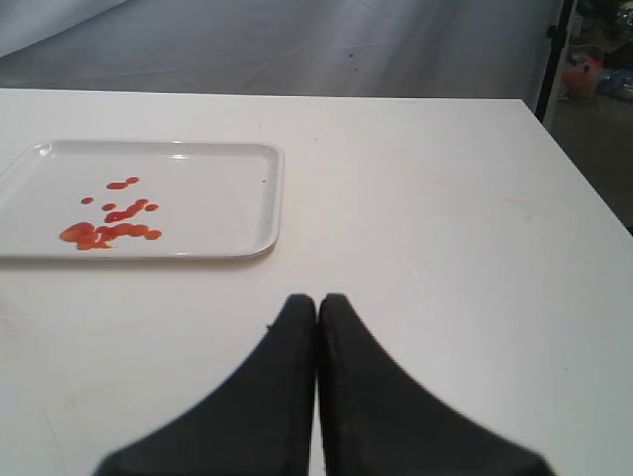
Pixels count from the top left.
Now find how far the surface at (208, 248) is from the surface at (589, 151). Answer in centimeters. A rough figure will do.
225 cm
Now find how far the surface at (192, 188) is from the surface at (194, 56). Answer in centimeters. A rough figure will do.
77 cm
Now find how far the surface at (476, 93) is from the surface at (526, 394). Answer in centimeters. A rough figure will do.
101 cm
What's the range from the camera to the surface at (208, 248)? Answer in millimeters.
440 mm
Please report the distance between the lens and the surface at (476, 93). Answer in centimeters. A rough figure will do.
122 cm
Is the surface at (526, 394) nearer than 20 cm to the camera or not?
no
